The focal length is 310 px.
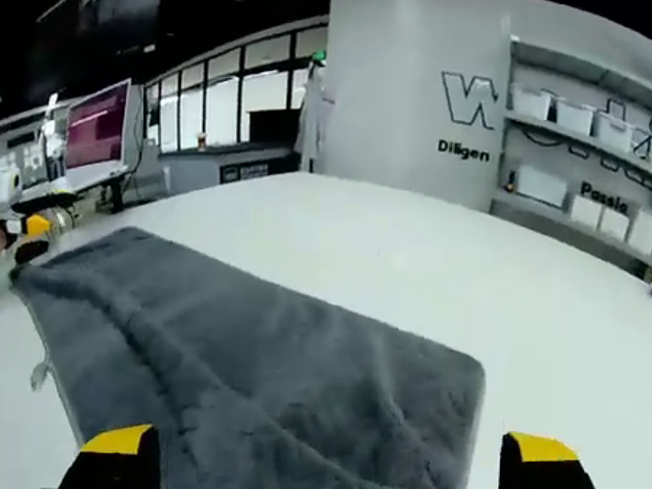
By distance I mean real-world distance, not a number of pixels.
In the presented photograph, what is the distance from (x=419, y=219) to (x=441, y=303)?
406 mm

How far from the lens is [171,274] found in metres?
0.40

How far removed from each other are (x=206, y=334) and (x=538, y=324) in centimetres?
41.6

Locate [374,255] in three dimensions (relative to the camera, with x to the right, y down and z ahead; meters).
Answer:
(0.080, 0.017, 0.504)

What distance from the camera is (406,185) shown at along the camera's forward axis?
2719 mm

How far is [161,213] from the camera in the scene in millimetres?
709

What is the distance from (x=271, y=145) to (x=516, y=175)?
2.17 m

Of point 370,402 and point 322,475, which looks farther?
point 370,402

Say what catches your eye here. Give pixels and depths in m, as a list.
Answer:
- white table [567,326]: 0.334 m
- grey towel [262,420]: 0.191 m

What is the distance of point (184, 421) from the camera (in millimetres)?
180

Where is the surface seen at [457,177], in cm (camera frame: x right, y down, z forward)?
(112.6, -61.6, 245.5)

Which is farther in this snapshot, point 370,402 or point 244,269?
point 244,269

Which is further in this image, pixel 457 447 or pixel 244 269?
pixel 244 269

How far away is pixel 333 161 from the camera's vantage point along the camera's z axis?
2.94 m

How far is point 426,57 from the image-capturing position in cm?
226.6

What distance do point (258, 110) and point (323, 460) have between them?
4.36 metres

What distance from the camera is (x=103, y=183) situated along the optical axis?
628mm

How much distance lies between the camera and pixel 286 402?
21.0 centimetres
